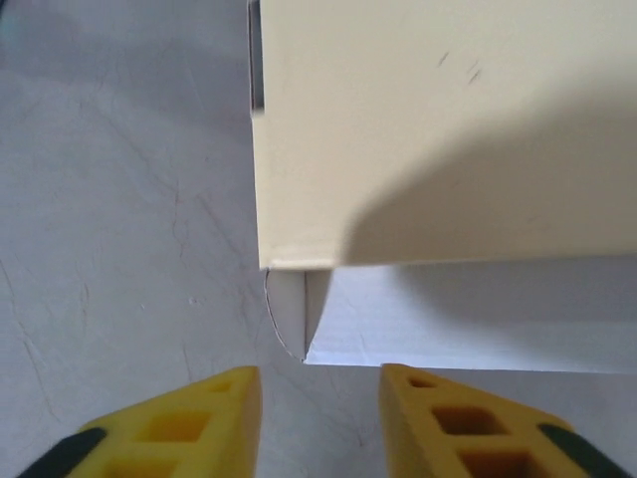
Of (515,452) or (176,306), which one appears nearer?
(515,452)

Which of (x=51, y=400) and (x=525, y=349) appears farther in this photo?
(x=51, y=400)

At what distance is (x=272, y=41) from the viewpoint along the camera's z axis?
0.125 metres

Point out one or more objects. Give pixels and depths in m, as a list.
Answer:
- box (418, 129): 0.111 m

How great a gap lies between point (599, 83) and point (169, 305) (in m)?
0.263

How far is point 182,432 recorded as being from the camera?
73 mm

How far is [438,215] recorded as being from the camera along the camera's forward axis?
0.110m

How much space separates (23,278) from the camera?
24.8cm

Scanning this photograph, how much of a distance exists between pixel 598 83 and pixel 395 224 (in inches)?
2.44

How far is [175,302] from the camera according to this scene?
278 mm

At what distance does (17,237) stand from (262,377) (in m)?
0.190

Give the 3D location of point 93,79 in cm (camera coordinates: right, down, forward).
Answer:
(-19.7, -14.3, 34.5)

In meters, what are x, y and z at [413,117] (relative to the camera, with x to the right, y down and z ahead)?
(0.029, -0.035, 0.112)

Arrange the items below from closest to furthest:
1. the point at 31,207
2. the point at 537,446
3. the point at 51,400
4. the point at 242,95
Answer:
the point at 537,446
the point at 51,400
the point at 31,207
the point at 242,95

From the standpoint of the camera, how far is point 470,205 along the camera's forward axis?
0.107m

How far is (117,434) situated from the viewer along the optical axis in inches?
2.48

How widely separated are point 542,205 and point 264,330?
22.8 cm

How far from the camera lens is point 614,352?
118mm
